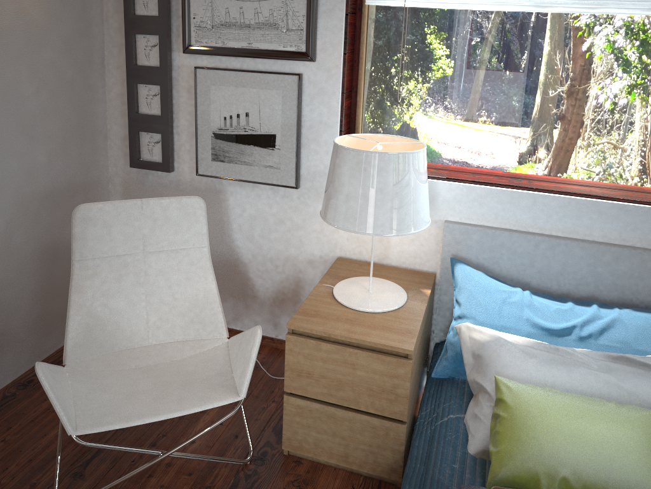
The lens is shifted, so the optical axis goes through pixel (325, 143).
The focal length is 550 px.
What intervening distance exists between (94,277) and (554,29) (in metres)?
2.00

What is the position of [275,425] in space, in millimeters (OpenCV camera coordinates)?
(-191, 1075, 2123)

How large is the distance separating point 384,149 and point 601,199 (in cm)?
84

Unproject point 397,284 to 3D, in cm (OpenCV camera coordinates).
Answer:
(28, 55, 217)

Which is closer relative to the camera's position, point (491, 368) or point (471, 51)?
point (491, 368)

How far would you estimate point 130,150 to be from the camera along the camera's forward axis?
2647mm

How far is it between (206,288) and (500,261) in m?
1.17

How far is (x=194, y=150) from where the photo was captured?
2.59 metres

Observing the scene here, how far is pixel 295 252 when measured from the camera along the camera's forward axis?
8.26 ft

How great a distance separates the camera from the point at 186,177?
263 centimetres

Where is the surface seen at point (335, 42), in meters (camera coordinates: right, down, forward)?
(0.04, -0.42, 2.29)

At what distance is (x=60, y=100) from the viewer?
240cm

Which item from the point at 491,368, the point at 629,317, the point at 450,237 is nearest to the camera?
the point at 491,368

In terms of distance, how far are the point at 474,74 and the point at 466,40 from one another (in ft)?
0.47

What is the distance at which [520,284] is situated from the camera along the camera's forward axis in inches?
86.4

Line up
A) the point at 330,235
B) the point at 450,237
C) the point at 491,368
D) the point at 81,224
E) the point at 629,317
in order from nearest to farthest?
the point at 491,368 < the point at 629,317 < the point at 81,224 < the point at 450,237 < the point at 330,235

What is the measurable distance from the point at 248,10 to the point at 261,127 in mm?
500

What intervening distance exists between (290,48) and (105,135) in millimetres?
1065

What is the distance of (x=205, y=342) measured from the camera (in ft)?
6.96

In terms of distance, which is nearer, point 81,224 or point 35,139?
point 81,224

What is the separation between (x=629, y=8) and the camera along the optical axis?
203 centimetres

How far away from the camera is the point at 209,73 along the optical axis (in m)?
2.44

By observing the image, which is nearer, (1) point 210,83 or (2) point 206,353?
(2) point 206,353
